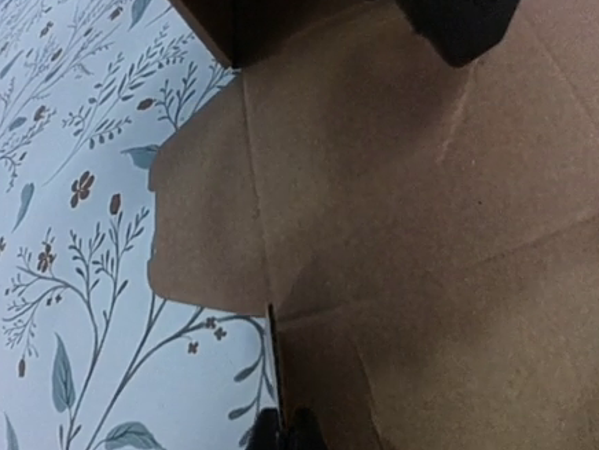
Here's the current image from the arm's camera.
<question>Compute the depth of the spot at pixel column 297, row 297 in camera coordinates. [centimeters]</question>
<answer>12.9 centimeters</answer>
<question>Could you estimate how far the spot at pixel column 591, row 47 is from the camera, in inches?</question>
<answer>4.5 inches</answer>
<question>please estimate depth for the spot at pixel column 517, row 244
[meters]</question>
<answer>0.107 meters</answer>
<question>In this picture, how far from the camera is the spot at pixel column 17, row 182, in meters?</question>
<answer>0.228 meters</answer>
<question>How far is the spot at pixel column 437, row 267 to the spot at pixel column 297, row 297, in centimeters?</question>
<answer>3.9 centimeters</answer>
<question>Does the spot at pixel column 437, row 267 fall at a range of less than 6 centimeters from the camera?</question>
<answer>No</answer>
